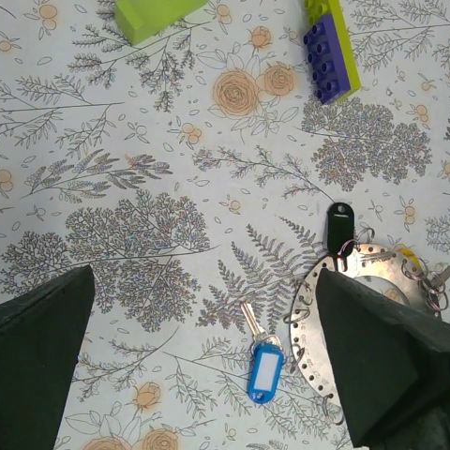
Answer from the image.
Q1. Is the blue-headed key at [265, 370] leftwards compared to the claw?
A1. No.

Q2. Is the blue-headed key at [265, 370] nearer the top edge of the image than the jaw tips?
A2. No.

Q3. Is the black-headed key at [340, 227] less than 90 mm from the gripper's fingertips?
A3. No.

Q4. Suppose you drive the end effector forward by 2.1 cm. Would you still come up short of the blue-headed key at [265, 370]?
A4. Yes.

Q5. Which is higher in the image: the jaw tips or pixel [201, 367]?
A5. The jaw tips.

